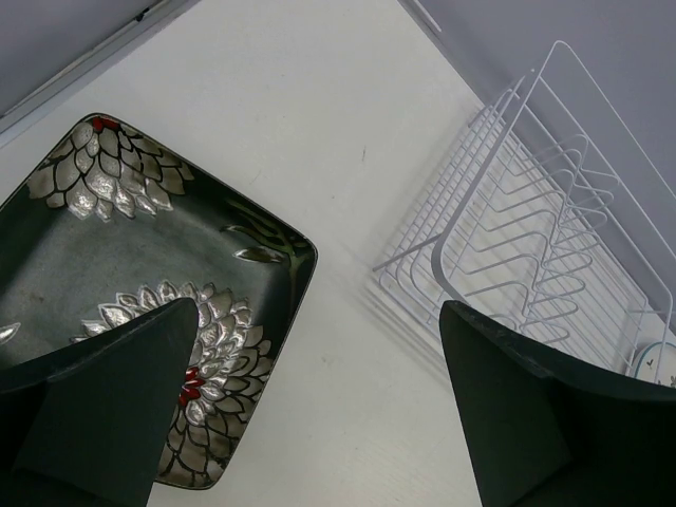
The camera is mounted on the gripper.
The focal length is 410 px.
please estimate depth for the point at (614, 145)
17.7 in
Please report the distance between the lens and the point at (81, 443).
3.2 in
Give the depth of the point at (453, 193) relative to the camera.
16.8 in
From this vantage point, how far off is the point at (515, 305)?
18.3 in
From this vantage point, how far off is the point at (531, 115)?
18.4 in
What is the depth value of the point at (204, 78)?
13.2 in
